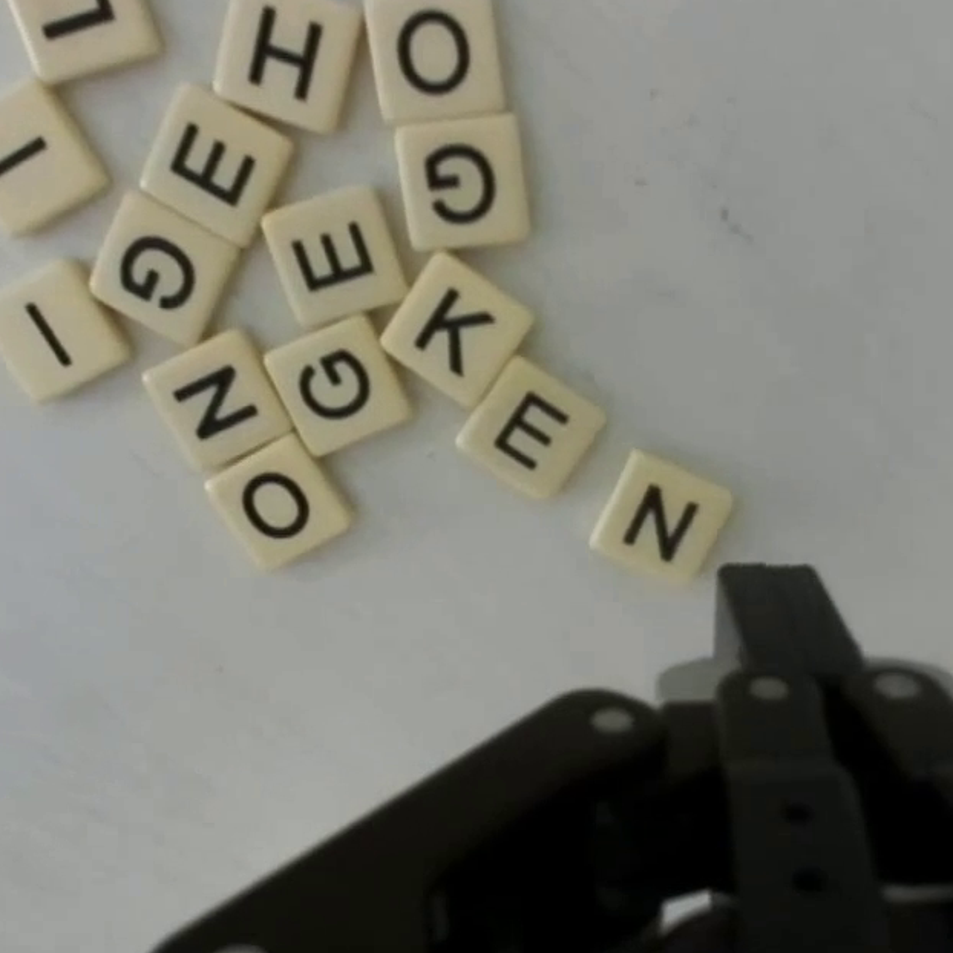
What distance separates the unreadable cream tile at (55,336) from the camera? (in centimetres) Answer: That's 18.4 cm.
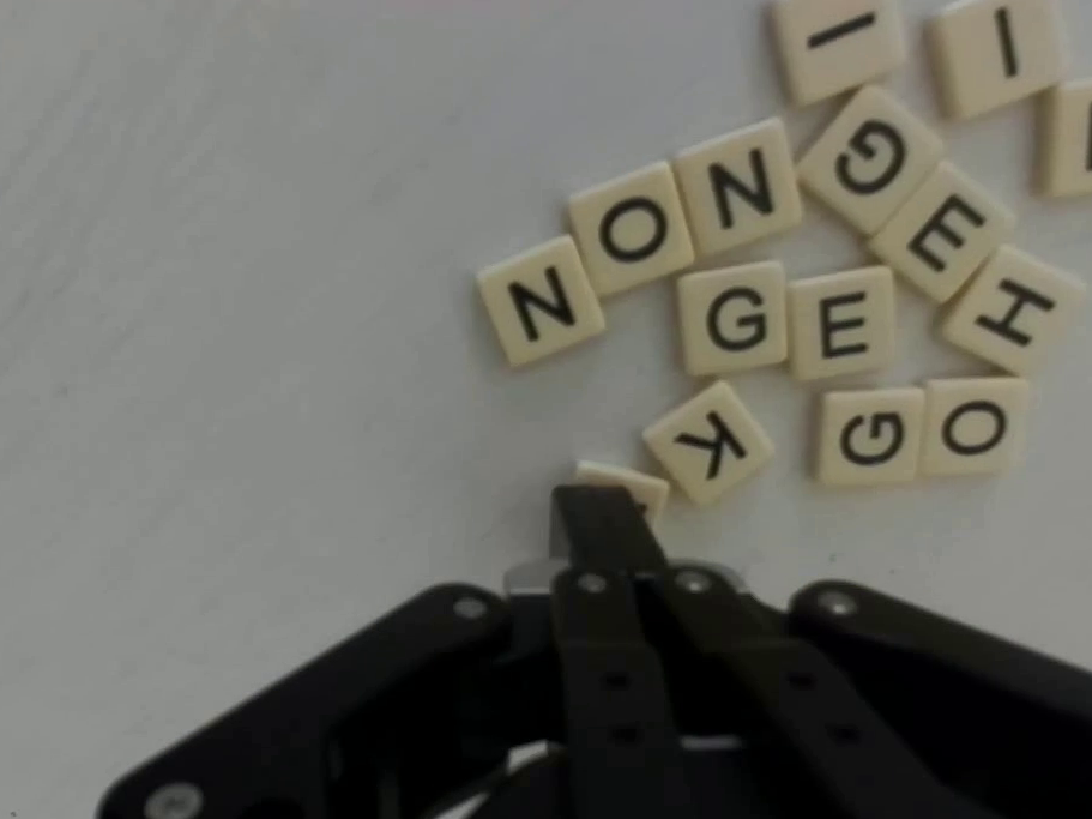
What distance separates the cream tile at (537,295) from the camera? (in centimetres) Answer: That's 16.0 cm.
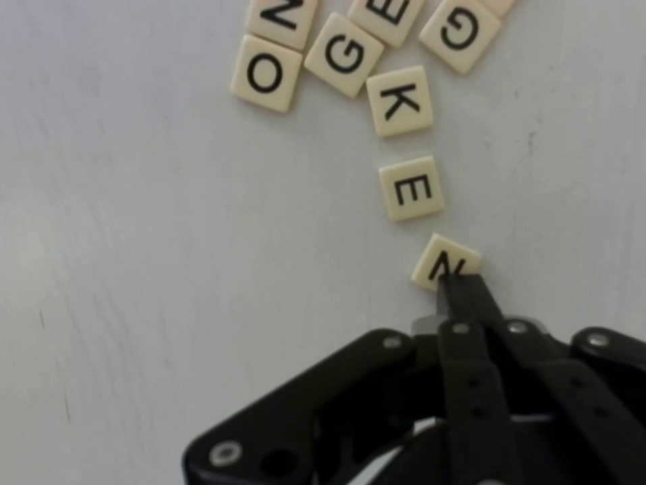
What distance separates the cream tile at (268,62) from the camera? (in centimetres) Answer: That's 15.3 cm.
